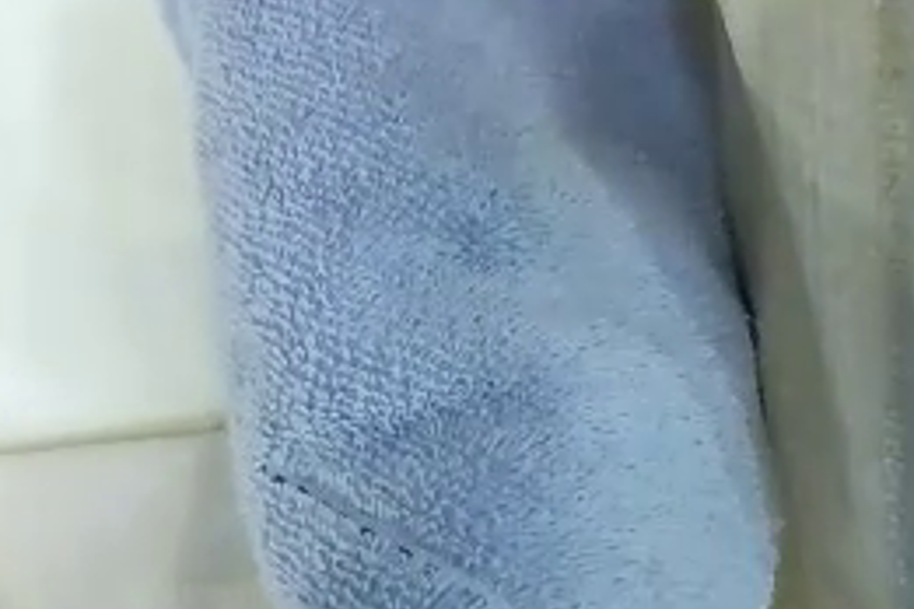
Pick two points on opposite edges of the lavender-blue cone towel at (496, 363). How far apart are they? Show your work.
Physical size ≈ 6.9 cm
Endpoints: (236, 415), (745, 314)
Apparent size = √((745 − 236)² + (415 − 314)²) = 519 px
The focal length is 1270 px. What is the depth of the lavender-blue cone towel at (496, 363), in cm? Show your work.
Distance from the camera = focal length × physical size ÷ apparent size = 1270 × 6.9 ÷ 519 = 16.9 cm
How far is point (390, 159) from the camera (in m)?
0.153
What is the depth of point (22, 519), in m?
0.276
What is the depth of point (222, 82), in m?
0.157
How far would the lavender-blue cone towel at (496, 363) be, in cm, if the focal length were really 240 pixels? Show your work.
Distance from the camera = focal length × physical size ÷ apparent size = 240 × 6.9 ÷ 519 = 3.2 cm
